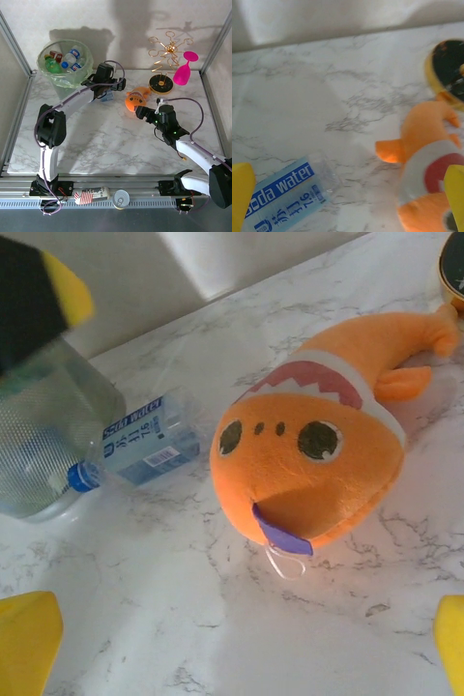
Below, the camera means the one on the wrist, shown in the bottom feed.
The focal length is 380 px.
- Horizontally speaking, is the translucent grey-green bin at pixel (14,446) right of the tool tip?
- No.
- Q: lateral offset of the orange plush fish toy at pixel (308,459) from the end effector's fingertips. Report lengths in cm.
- Something like 3.1cm right.
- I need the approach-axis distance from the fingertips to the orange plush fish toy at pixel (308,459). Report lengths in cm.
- 11.0cm forward.
